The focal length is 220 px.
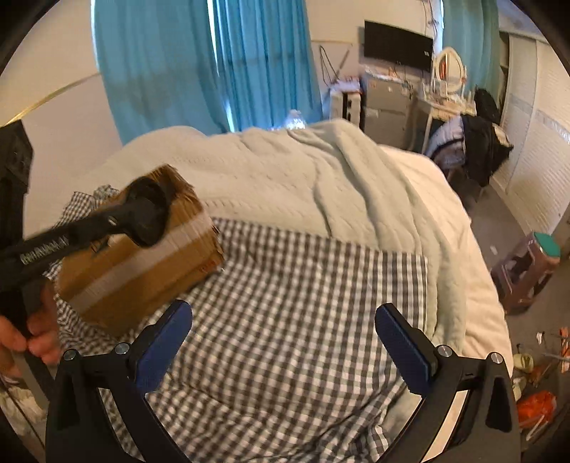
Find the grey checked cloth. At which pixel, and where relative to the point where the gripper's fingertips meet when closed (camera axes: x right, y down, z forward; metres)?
[285, 321], offset (-0.002, 0.092, 0.202)

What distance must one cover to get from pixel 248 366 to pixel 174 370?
122 millimetres

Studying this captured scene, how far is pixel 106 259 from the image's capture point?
0.692 feet

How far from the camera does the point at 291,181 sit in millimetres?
542

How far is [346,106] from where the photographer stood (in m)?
1.706

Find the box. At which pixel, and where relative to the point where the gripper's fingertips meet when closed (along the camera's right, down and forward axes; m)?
(149, 264), offset (-0.191, -0.003, 0.132)

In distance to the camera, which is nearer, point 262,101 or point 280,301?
point 280,301

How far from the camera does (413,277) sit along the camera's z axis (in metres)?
0.336

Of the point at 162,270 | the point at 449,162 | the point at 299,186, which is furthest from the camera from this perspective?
the point at 449,162

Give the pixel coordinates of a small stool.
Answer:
[534,264]

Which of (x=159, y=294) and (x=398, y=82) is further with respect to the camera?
(x=398, y=82)

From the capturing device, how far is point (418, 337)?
7.1 cm

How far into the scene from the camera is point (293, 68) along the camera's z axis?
6.155 feet

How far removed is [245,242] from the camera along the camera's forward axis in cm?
41.6

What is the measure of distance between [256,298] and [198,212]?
168 mm

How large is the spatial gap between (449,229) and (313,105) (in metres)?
2.263

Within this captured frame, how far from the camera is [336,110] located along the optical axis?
1762 mm

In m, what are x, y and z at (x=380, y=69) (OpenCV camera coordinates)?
(1.028, -1.852, 1.663)

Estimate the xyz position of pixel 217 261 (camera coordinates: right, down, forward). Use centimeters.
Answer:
(-11.5, 3.6, 35.8)

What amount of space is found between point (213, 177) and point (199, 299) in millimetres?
375

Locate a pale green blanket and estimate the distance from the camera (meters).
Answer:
(302, 178), 0.549 meters
